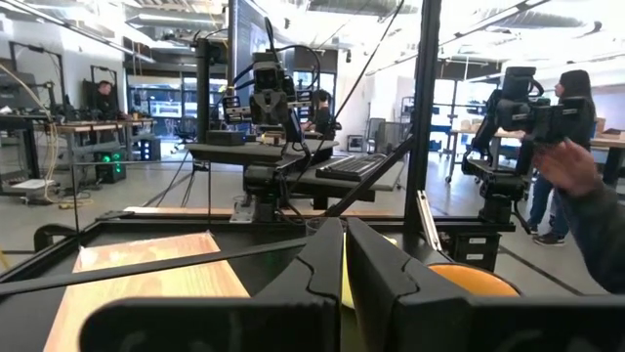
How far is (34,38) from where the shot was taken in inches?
173.59

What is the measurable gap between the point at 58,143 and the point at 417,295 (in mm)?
5380

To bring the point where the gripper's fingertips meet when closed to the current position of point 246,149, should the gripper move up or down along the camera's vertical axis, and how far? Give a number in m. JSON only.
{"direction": "up", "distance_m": 0.131}

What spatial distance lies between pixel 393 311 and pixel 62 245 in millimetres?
726

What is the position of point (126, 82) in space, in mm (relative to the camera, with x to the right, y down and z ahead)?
(-3073, -1574, 5107)

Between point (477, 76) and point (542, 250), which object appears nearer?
point (542, 250)

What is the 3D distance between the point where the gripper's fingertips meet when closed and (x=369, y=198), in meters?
0.91

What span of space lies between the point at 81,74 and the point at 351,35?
4.23 metres

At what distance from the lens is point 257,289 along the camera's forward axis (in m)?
0.49

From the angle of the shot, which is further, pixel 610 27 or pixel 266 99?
pixel 610 27

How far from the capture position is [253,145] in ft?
4.00

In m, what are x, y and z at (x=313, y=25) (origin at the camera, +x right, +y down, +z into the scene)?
(-0.017, -2.444, 5.022)

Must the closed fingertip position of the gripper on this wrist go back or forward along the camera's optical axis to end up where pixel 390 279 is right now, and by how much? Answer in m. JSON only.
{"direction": "back", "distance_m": 0.045}

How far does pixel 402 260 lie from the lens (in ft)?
0.24

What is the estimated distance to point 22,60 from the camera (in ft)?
13.62

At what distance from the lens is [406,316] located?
55mm

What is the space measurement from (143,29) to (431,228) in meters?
5.99

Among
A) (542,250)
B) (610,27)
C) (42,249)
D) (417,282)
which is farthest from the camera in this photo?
(610,27)

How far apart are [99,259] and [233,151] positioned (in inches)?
29.12

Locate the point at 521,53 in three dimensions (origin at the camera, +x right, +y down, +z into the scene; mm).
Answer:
(3283, -1996, 4960)

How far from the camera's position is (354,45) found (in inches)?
202.98

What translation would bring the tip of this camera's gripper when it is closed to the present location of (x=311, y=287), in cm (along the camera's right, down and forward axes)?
(-1.1, 0.2, -4.9)

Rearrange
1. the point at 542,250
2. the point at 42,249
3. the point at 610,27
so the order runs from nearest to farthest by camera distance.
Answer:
the point at 42,249 → the point at 542,250 → the point at 610,27

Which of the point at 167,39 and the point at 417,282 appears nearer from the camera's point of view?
the point at 417,282

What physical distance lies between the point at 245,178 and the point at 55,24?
5.72 m

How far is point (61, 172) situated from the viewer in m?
4.20

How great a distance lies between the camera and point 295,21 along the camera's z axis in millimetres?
5005
